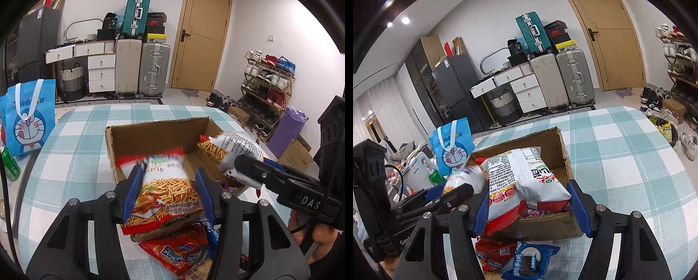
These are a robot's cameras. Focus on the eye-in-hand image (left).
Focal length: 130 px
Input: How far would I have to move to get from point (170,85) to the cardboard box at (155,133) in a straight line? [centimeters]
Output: ~284.8 cm
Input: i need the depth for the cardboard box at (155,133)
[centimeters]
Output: ~27.2 cm
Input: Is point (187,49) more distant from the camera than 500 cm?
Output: no
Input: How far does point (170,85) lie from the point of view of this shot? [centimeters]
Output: ~289.2 cm
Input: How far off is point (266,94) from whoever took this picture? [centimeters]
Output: ~148.5 cm
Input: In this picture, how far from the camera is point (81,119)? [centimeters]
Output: ~43.8 cm
